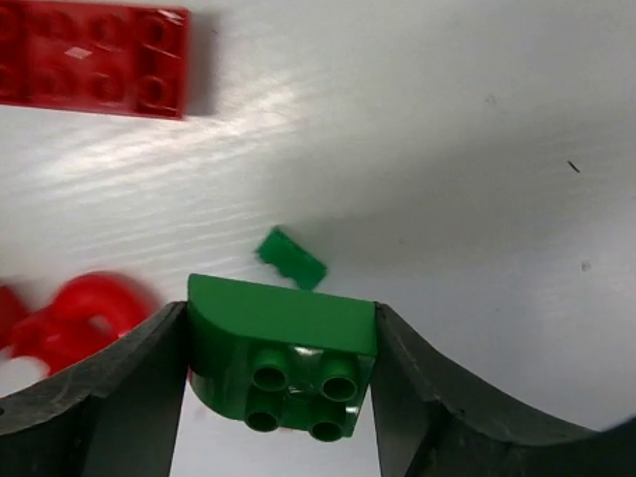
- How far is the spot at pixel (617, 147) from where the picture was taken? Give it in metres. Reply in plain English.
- From where the picture was taken, the spot at pixel (617, 147) is about 0.172 metres away.
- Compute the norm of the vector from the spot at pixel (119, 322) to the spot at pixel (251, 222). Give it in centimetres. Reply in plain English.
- The distance of the spot at pixel (119, 322) from the spot at pixel (251, 222) is about 5.8 centimetres.
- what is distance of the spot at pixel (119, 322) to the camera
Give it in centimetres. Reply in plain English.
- The spot at pixel (119, 322) sits 18.7 centimetres from the camera.
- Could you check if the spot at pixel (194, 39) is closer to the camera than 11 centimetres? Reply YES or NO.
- NO
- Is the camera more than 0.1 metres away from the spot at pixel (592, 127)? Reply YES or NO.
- YES
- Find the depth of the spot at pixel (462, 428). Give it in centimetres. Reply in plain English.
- The spot at pixel (462, 428) lies at roughly 6.8 centimetres from the camera.
